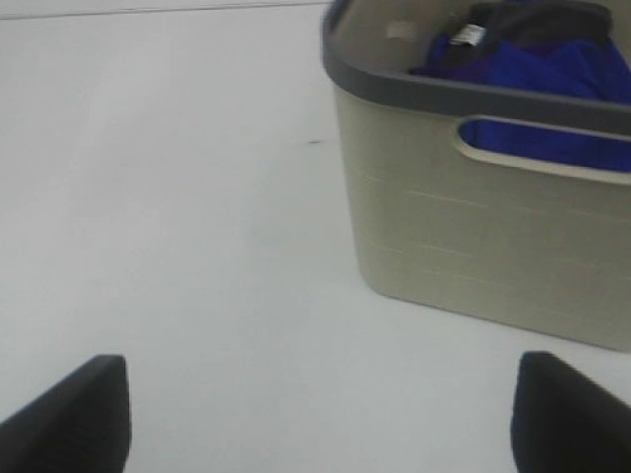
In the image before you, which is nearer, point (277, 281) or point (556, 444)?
point (556, 444)

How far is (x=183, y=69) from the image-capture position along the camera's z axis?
569 mm

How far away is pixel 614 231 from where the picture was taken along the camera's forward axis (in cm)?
28.2

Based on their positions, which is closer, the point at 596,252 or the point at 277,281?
the point at 596,252

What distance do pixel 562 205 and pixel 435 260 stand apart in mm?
82

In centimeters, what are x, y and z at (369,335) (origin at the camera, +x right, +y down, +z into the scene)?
(3.3, 6.1, 38.8)

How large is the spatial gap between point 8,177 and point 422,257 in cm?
33.8

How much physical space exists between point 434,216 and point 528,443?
0.20 meters

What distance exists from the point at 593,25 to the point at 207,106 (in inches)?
12.15

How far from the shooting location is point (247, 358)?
38.2 centimetres

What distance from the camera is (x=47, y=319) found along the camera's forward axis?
1.339 ft

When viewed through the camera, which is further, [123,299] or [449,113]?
[123,299]

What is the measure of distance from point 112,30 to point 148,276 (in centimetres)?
30.8

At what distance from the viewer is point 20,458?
79 mm

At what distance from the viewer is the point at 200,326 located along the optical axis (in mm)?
398

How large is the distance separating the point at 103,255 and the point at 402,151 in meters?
0.25

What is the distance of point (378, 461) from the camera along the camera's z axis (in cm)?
33.9

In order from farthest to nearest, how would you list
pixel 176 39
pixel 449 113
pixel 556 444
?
pixel 176 39 → pixel 449 113 → pixel 556 444

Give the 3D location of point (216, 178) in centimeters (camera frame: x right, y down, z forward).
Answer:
(-7.6, -4.4, 48.1)

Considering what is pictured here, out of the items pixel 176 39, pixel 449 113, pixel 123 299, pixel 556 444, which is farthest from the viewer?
pixel 176 39

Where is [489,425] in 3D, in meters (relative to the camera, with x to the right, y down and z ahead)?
(0.097, 0.105, 0.349)

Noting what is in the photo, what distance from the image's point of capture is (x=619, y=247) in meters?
0.29

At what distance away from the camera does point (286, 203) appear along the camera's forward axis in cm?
46.1
